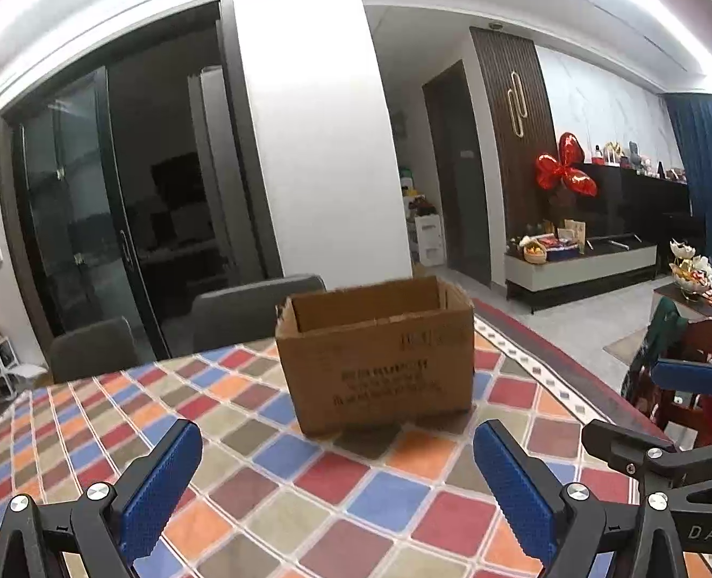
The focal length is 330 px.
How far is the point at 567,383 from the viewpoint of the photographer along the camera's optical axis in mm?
409

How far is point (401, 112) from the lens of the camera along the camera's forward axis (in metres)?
3.776

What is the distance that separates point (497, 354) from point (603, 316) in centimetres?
218.0

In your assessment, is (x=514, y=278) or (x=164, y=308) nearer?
(x=164, y=308)

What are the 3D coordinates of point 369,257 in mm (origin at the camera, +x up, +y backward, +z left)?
(147, -1515, -61)

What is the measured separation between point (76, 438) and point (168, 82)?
1876 mm

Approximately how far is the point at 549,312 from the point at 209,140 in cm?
248.4

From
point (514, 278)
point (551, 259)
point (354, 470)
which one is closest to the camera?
point (354, 470)

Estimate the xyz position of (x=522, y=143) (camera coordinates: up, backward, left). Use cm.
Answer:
(118.5, -220.2, -131.3)

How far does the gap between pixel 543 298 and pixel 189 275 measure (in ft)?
8.051

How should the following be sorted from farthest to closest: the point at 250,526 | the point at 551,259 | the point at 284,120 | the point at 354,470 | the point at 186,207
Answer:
the point at 551,259, the point at 186,207, the point at 284,120, the point at 354,470, the point at 250,526

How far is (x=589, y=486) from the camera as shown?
0.776 ft

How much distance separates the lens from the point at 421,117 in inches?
132.78

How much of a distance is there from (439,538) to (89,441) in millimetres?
593

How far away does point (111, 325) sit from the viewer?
755 mm

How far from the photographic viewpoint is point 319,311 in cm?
49.9

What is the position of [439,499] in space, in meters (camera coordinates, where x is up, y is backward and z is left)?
(-0.210, -0.278, -0.088)

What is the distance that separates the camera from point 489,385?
447 millimetres

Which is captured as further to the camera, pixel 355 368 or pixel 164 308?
pixel 164 308

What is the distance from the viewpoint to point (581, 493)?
5.8 cm

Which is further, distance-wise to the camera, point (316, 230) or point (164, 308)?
point (164, 308)

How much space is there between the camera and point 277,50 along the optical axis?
1.167 meters

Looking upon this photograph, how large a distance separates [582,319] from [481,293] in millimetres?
961
